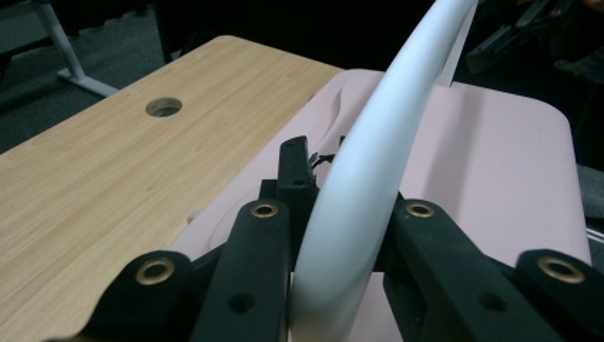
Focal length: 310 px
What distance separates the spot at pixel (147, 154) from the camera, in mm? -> 374 millimetres, roughly.
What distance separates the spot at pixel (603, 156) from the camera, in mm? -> 1264 millimetres, roughly.
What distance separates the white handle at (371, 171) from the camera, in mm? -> 74 millimetres, roughly.
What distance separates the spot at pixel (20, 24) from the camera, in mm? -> 1343 millimetres, roughly.
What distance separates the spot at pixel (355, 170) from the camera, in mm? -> 74 millimetres, roughly.
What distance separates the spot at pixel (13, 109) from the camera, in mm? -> 1428 millimetres, roughly.
